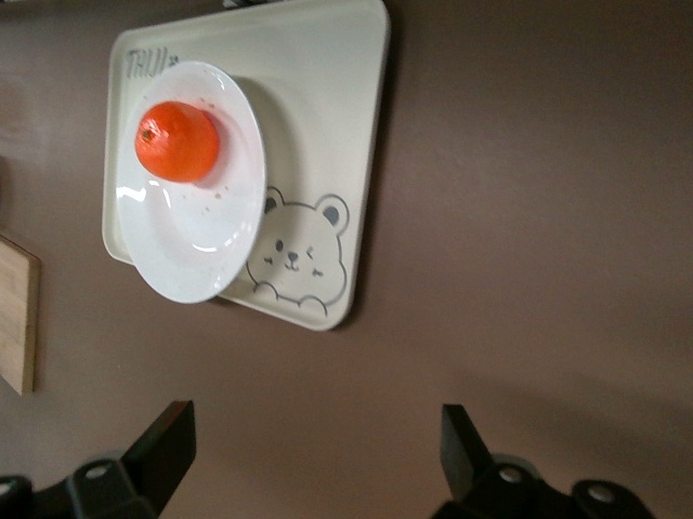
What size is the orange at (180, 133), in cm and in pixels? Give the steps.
True size: about 7.2 cm
Edges: (167, 180), (188, 105)
Size in pixels = sqrt((188 - 167)^2 + (180 - 105)^2) = 78 px
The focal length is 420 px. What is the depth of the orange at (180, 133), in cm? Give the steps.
Depth = focal length * true size / size in pixels = 420 * 7.2 / 78 = 38.8 cm
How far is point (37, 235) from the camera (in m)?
0.66
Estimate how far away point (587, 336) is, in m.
0.25
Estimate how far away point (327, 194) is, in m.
0.35
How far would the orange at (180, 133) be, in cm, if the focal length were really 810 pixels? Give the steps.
Depth = focal length * true size / size in pixels = 810 * 7.2 / 78 = 74.8 cm
